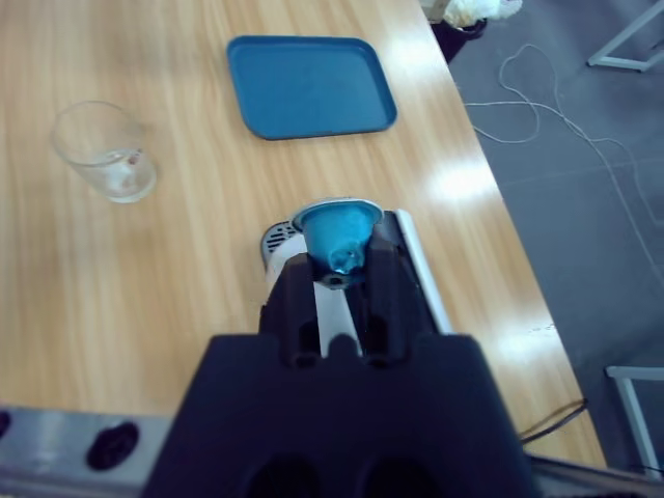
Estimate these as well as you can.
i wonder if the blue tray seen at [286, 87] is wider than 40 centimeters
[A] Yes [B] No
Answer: B
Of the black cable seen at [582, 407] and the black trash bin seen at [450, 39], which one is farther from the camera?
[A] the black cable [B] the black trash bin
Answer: B
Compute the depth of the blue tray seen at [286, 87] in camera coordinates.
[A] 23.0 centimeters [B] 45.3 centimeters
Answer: B
